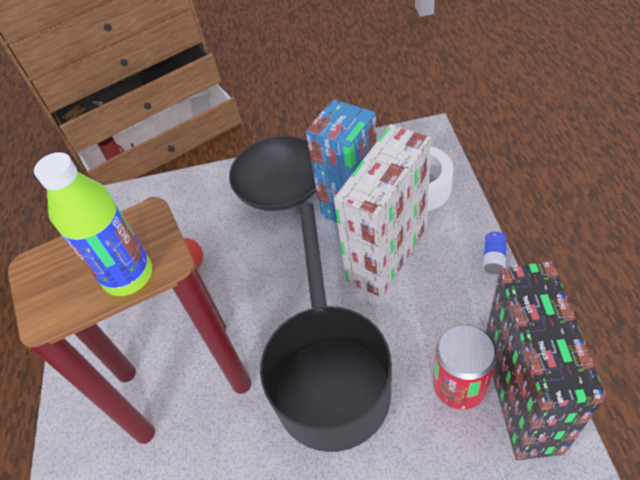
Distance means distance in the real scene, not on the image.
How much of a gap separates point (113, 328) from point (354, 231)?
0.426 meters

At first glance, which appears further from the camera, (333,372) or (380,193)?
(333,372)

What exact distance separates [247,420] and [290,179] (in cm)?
44.9

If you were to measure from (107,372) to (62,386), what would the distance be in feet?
0.226

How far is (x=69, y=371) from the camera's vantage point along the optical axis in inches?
24.27

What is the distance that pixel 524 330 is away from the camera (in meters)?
0.631

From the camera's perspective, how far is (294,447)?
0.777 metres

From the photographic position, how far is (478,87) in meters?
2.397

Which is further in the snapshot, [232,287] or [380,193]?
[232,287]

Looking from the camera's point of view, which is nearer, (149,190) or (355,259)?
(355,259)

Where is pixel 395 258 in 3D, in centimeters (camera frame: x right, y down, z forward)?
(11.5, 2.8, 88.1)

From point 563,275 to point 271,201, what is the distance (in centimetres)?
117.0

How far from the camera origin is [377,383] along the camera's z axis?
0.813 m

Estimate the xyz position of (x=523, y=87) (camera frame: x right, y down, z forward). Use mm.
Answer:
(830, -622, 2364)

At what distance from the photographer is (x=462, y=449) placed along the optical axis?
750 millimetres

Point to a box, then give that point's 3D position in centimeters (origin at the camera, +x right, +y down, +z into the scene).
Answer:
(338,149), at (2.7, -13.2, 84.3)

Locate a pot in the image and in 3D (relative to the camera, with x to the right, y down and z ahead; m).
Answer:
[327, 366], at (0.011, 0.183, 0.837)

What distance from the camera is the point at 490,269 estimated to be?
35.07 inches

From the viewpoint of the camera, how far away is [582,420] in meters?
0.631
